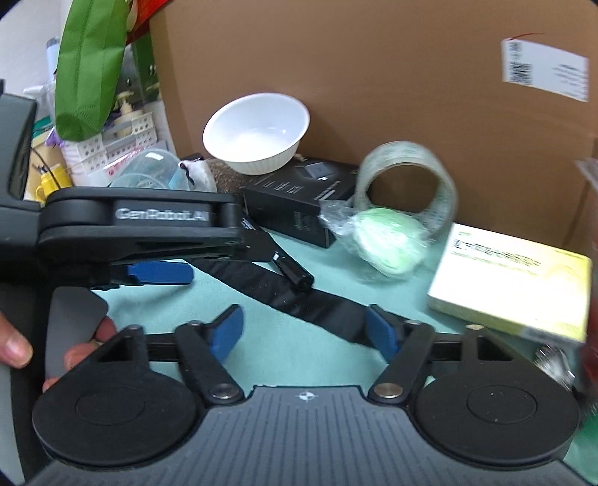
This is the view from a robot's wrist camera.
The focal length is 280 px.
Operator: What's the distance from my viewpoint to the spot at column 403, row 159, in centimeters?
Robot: The spot at column 403, row 159 sits about 20.7 cm away.
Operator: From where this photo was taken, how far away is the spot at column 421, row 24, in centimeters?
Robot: The depth is 17.2 cm.
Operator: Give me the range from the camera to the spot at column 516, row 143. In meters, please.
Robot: The spot at column 516, row 143 sits about 0.184 m away.
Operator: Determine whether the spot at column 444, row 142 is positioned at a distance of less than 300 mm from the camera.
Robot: Yes.
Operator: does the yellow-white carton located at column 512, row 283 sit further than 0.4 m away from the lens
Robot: No.
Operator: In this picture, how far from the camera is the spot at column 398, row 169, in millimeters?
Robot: It's about 278 mm away.
